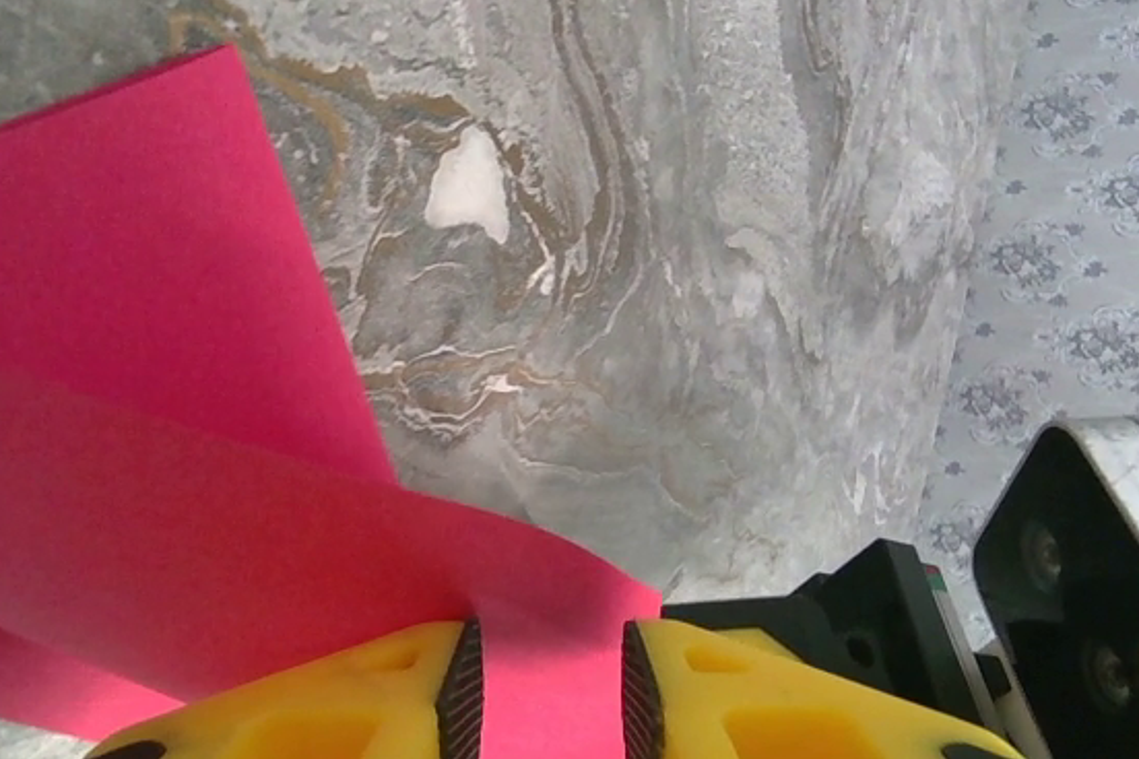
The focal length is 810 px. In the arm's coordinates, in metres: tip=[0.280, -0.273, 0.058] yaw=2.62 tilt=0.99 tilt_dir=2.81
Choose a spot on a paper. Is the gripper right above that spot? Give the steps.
Paper: at (116, 380)
Spot straight below the gripper: (536, 657)
Gap right in the image ~ -0.024 m
Gap up in the image ~ 0.034 m
Image right, in the arm's axes = (cos(yaw), sin(yaw)) = (cos(2.62), sin(2.62)) = (-0.867, 0.498)
Image up, in the arm's axes = (-sin(yaw), cos(yaw)) = (-0.498, -0.867)
Move = gap right * image right + gap up * image up = -0.024 * (-0.867, 0.498) + 0.034 * (-0.498, -0.867) = (0.004, -0.041) m
Target = tip + move = (0.280, -0.273) + (0.004, -0.041) = (0.284, -0.314) m
Length of the move = sqrt(0.004**2 + (-0.041)**2) = 0.041 m
Lined up (within 0.02 m)? 0.041 >= 0.02, so no
